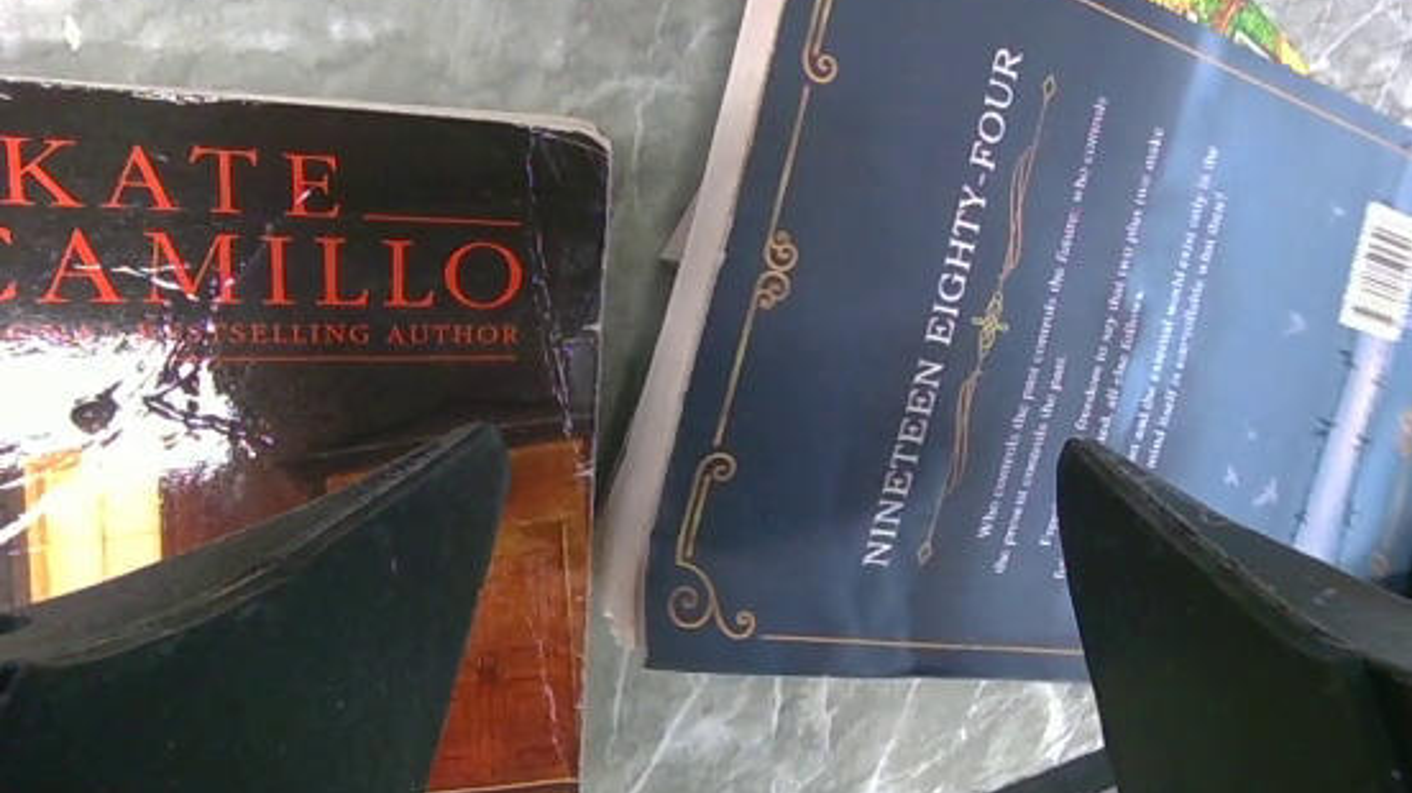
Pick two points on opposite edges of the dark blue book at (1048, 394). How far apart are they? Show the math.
Physical size: about 14.7 cm
Edge pixels: (971, 676), (1155, 5)
Size in the image = sqrt((1155 - 971)^2 + (676 - 5)^2) = 696 px
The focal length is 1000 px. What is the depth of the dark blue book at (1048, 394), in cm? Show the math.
Depth = focal length * physical size / size in the image = 1000 * 14.7 / 696 = 21.1 cm
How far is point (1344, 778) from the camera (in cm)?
6.8
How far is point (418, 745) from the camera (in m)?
0.120
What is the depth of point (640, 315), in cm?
21.0
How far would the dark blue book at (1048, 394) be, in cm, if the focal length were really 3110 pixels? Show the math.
Depth = focal length * physical size / size in the image = 3110 * 14.7 / 696 = 65.7 cm
